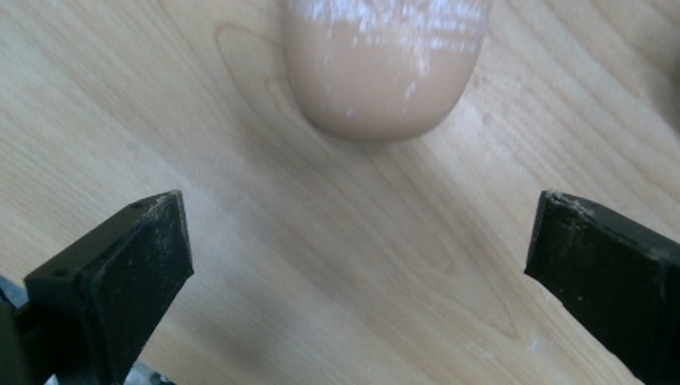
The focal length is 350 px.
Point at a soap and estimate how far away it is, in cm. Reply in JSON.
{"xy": [385, 68], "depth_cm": 9.0}
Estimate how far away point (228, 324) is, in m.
0.145
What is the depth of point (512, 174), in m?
0.129
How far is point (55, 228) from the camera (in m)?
0.129
